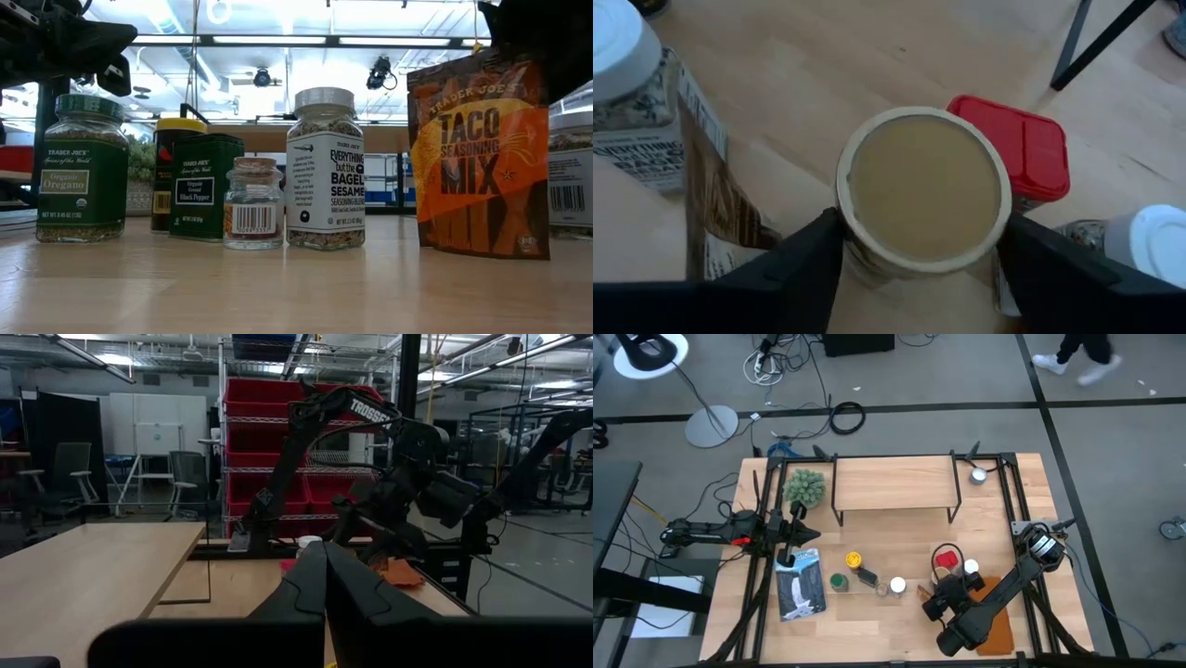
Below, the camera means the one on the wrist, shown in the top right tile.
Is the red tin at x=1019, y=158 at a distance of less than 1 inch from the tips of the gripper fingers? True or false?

false

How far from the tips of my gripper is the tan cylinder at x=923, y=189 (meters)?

0.018 meters

